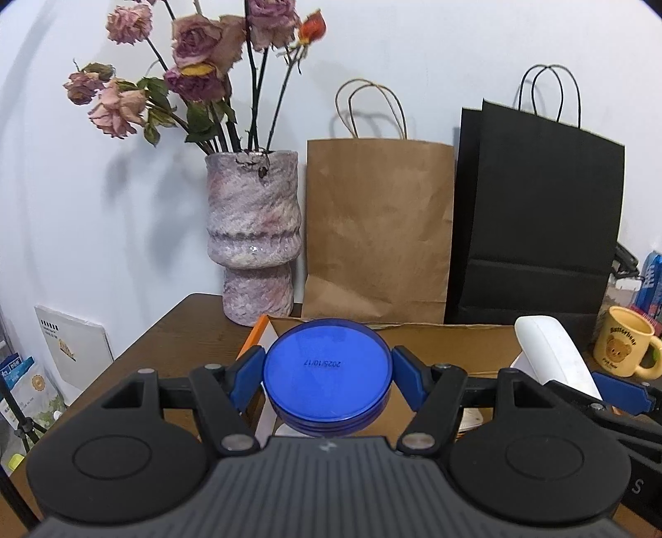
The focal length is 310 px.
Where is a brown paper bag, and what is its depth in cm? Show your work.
Position in the image: (377, 198)
Edge pixels: (306, 199), (452, 203)
Apparent size = sqrt((452 - 306)**2 + (203 - 199)**2) = 146 px
Actual size ~ 20.5 cm
Depth = focal length * actual size / apparent size = 310 * 20.5 / 146 = 43.5 cm
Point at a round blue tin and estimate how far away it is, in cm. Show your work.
Position in the image: (327, 371)
Edge pixels: (263, 377), (391, 377)
Apparent size = 391 - 263 = 128 px
Actual size ~ 6.0 cm
Depth = focal length * actual size / apparent size = 310 * 6.0 / 128 = 14.5 cm
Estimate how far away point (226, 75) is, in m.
0.263
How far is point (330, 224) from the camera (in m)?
0.429
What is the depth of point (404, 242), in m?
0.401
